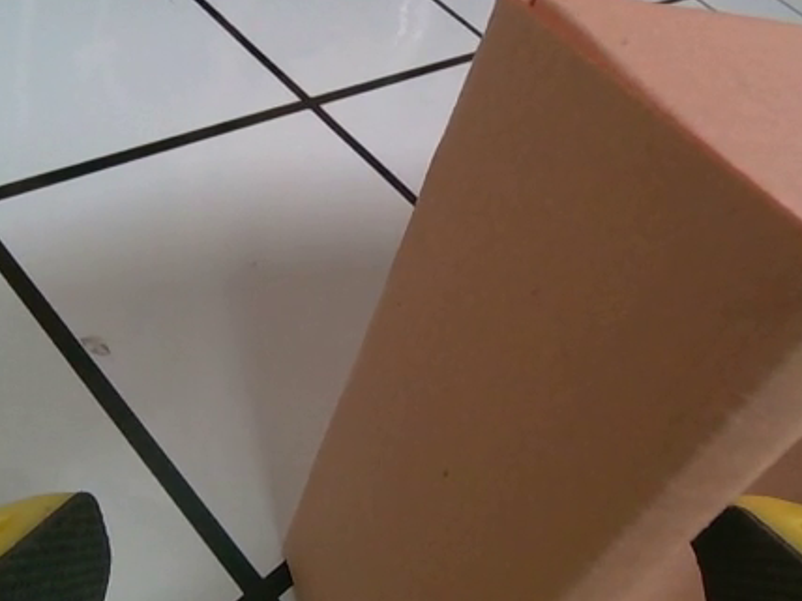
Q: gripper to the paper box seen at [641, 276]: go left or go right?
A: right
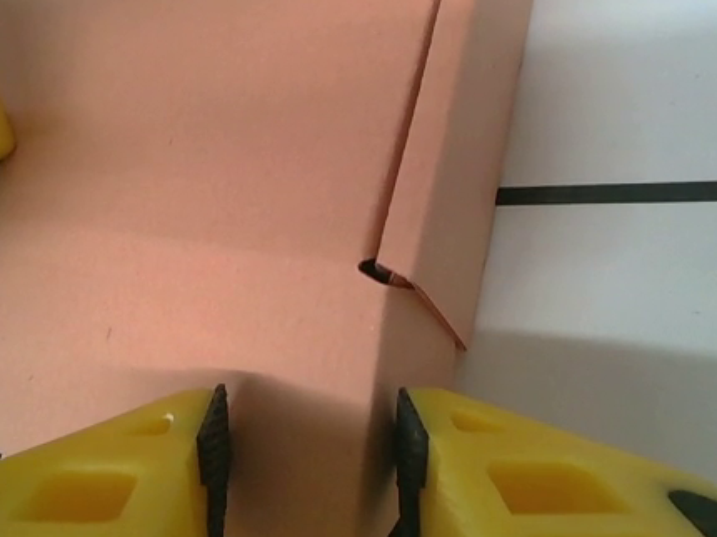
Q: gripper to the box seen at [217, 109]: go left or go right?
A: left
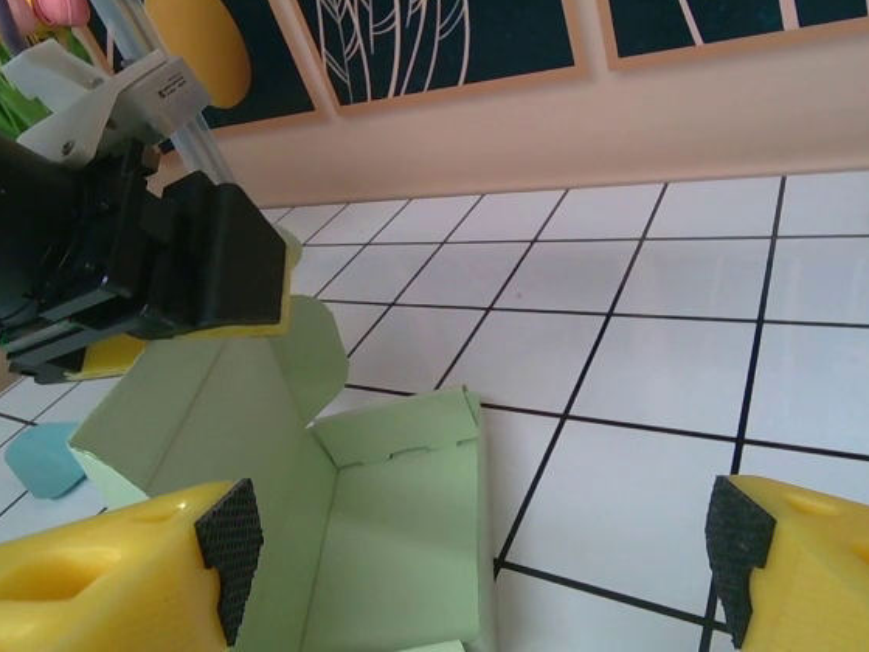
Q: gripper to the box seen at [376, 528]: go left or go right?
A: left
